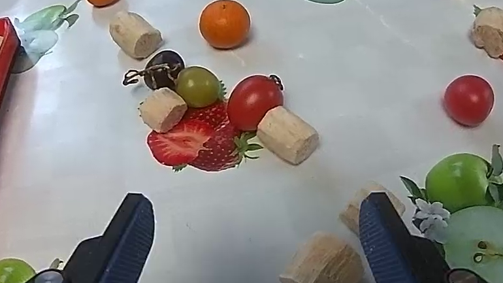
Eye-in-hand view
If they were exactly equal in size, which would fill less of the frame: the beige block at x=321, y=274 or the green tomato at x=197, y=85?
The green tomato.
With x increasing toward the image's left edge, which of the beige block at x=321, y=274 or the green tomato at x=197, y=85 has the larger x?
The green tomato.
With x increasing toward the image's left edge, which of the beige block at x=321, y=274 or the green tomato at x=197, y=85 has the smaller x?
The beige block.
